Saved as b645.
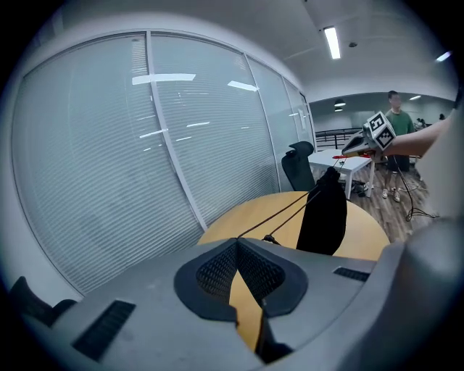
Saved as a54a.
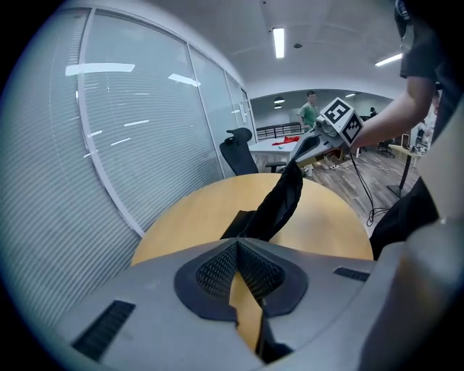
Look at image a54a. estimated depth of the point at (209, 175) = 114.2 cm.
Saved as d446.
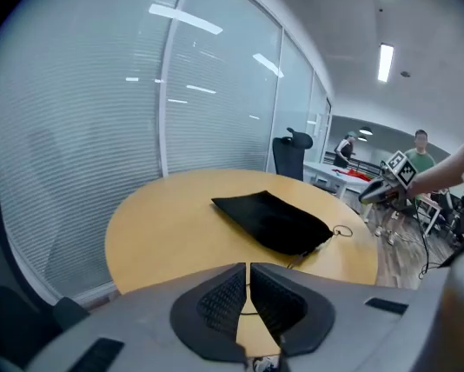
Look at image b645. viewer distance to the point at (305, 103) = 248.4 cm.
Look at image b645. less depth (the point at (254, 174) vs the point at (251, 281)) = The point at (251, 281).
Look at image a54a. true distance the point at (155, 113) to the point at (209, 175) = 74.1 cm.
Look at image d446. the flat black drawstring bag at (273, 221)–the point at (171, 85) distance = 85.2 cm.
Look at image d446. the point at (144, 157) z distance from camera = 66.7 cm.
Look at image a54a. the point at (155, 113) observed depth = 57.0 cm.
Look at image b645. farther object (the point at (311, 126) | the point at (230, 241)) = The point at (311, 126).
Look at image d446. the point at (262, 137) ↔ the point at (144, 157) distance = 105.7 cm.
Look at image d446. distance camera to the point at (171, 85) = 62.3 cm.
